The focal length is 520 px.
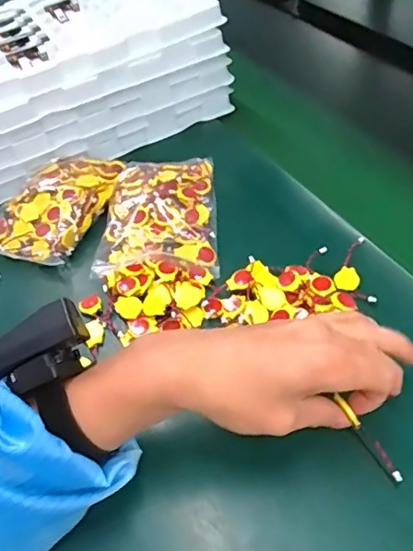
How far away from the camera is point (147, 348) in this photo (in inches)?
12.43

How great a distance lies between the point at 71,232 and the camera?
0.505 m

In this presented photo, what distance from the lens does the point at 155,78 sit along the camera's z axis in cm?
58.1

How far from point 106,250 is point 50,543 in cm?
25.4

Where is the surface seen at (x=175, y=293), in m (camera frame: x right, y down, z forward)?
(-0.027, 0.015, 0.449)

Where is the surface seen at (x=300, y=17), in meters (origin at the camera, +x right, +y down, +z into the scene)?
(0.157, -0.429, 0.863)

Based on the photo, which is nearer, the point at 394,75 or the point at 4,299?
the point at 4,299

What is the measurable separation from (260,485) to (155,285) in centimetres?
18.8

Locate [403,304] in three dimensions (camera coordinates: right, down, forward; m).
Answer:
(0.156, 0.022, 0.420)

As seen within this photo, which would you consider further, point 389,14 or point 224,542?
point 389,14

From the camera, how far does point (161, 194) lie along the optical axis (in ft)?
1.690

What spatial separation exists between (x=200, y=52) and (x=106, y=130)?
0.454 ft

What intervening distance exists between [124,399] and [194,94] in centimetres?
42.8

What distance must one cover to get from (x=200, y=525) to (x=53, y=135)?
0.424 m

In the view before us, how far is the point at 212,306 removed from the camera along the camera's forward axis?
0.441m

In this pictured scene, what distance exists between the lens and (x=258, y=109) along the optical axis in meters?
0.660

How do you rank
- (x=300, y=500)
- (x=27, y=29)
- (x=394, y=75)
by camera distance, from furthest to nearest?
(x=394, y=75), (x=27, y=29), (x=300, y=500)

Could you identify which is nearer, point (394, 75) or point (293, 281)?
point (293, 281)

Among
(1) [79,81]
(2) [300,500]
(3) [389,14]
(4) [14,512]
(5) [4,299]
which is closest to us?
(4) [14,512]

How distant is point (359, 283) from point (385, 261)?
0.112ft

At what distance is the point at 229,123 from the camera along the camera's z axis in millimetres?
660

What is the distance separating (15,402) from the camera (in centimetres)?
30.6

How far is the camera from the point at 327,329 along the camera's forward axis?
0.311 meters
